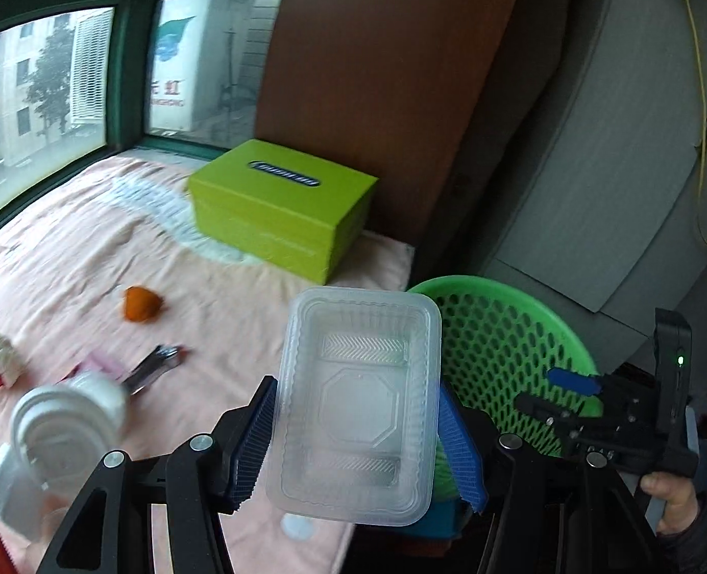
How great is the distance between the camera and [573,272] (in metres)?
0.64

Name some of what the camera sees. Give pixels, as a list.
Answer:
- clear tray (354, 410)

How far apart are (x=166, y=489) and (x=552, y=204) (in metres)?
0.74

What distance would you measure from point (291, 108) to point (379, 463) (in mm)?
447

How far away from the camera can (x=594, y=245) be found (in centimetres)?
58.2

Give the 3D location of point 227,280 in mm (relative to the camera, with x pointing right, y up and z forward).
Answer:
(-145, 8, 344)

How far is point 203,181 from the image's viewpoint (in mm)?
335

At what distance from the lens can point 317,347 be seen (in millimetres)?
131

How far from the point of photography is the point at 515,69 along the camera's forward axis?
49.4 centimetres

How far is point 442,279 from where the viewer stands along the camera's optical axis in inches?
15.25

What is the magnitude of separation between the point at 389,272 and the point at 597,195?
0.53 meters

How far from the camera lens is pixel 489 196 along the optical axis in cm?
74.6

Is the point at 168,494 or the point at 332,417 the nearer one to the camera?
the point at 168,494

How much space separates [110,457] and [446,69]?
0.45 metres

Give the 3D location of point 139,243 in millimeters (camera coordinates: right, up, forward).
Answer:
(-291, 64, 354)

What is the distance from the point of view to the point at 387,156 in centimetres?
41.1

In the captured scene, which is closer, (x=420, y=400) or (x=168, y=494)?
(x=168, y=494)

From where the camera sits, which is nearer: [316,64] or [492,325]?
[316,64]
